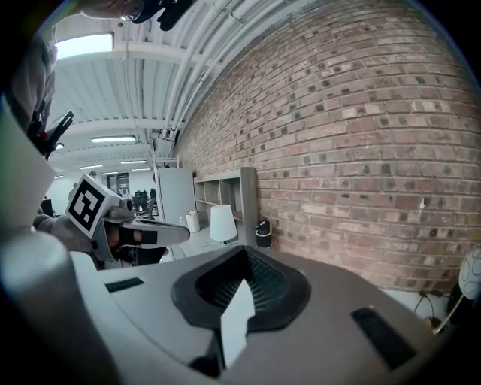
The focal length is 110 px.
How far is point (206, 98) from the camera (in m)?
1.24
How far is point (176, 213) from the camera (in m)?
1.48
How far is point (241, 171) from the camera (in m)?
0.66
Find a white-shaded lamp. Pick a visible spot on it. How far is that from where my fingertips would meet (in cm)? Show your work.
Where the fingertips would meet: pixel (236, 246), depth ≈ 10.7 cm
White-shaded lamp: pixel (222, 228), depth ≈ 59.1 cm
Ahead = object depth - fingertip depth = 59.1 - 10.7 = 48.4 cm
Right of the fingertips ≈ -10.2 cm
Down from the fingertips ≈ 13.8 cm
Straight-line distance = √(ahead² + right² + down²) = √(48.4² + (-10.2)² + 13.8²) = 51.4 cm
